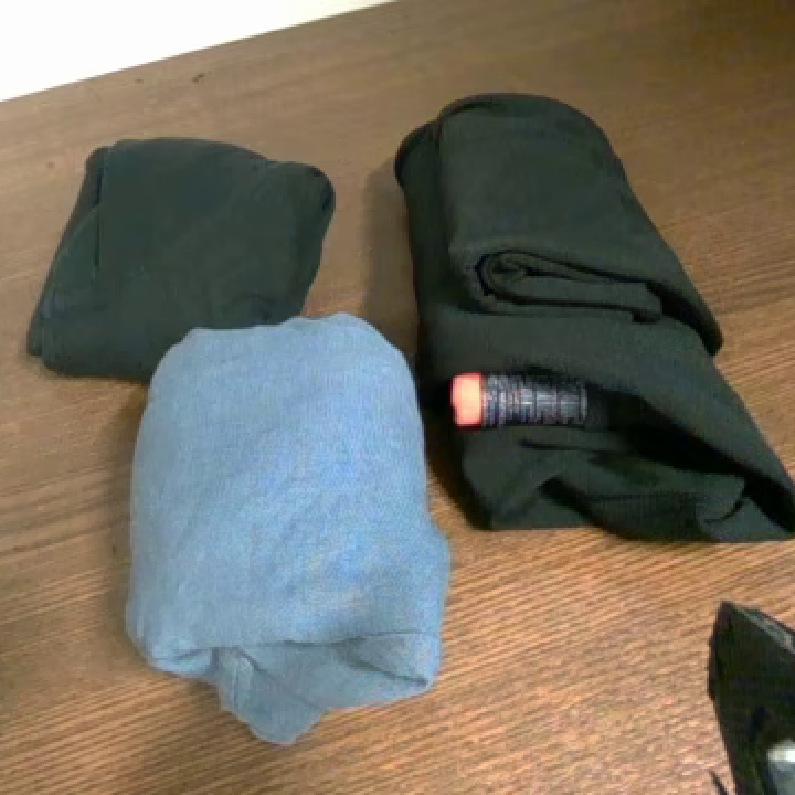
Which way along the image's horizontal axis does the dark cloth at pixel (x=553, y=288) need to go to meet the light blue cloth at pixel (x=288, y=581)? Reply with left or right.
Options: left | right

left

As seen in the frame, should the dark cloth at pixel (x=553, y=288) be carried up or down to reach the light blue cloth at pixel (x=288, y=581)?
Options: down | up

down

